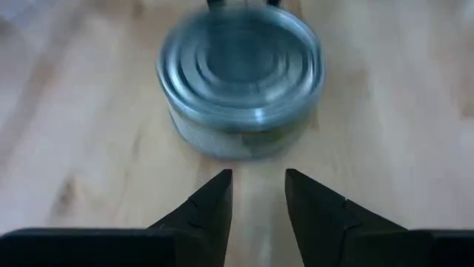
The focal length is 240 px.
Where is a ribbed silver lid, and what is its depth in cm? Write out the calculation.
Pixel: (241, 82)
Endpoints: (156, 68), (323, 68)
Span in pixels = 323 - 156 = 167 px
Physical span ≈ 8.0 cm
Distance from the camera = focal length × physical span / span in pixels = 240 × 8.0 / 167 = 11.5 cm
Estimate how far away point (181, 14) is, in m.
0.183
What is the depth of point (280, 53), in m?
0.120
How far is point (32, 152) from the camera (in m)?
0.125
